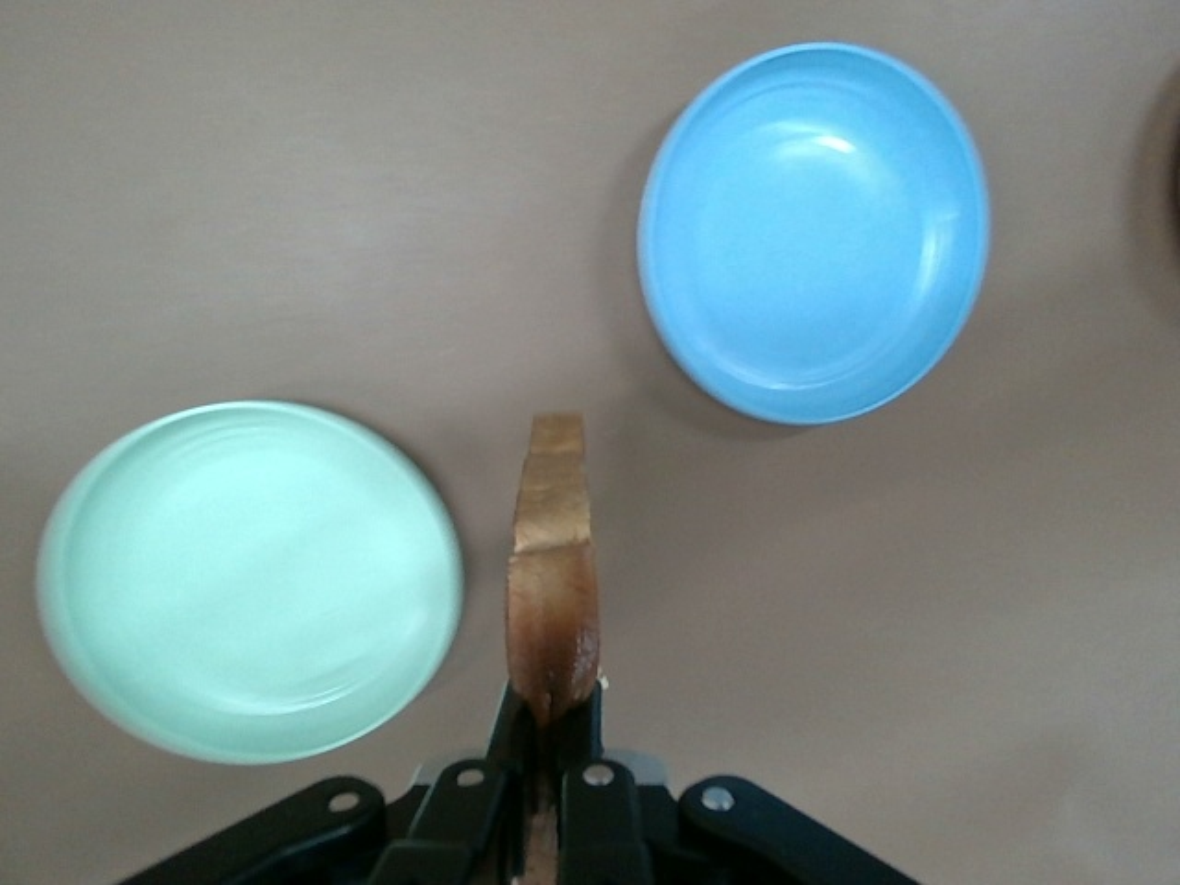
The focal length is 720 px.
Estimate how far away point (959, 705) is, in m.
0.491
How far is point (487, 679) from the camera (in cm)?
42.8
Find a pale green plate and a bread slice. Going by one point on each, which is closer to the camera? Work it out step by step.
Pale green plate: at (111, 625), depth ≈ 37.2 cm
Bread slice: at (554, 592), depth ≈ 13.4 cm
Compare the depths: 13.4 < 37.2
Closer to the camera: bread slice
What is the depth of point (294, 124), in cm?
34.9
